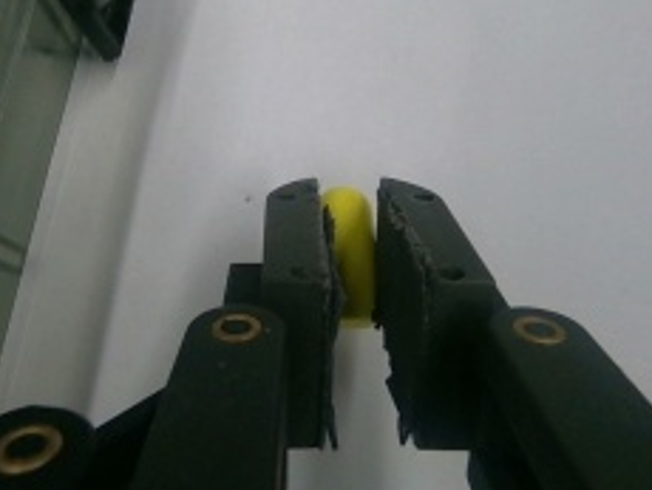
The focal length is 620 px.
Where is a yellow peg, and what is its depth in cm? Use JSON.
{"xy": [347, 236], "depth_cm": 9.3}
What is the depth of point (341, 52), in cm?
14.2
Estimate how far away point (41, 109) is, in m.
0.120
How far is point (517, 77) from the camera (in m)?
0.141
